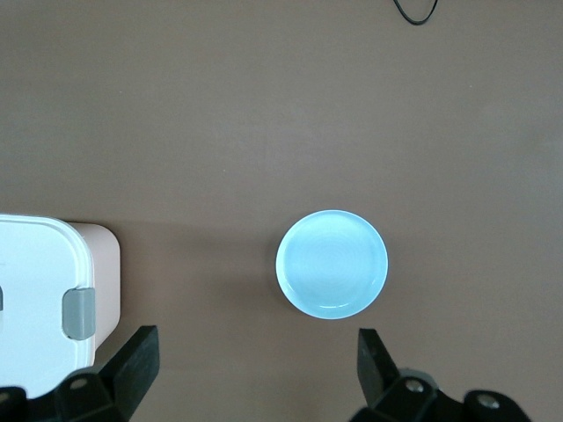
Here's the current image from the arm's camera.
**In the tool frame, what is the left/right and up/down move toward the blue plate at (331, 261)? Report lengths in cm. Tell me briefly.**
It's 9.5 centimetres right and 7.1 centimetres down.

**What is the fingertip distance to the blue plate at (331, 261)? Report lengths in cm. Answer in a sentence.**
The Euclidean distance from the gripper fingertips to the blue plate is 42.5 centimetres.

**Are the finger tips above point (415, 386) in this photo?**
Yes.

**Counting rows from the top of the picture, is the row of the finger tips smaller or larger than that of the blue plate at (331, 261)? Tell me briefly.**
The row number is larger for the finger tips.

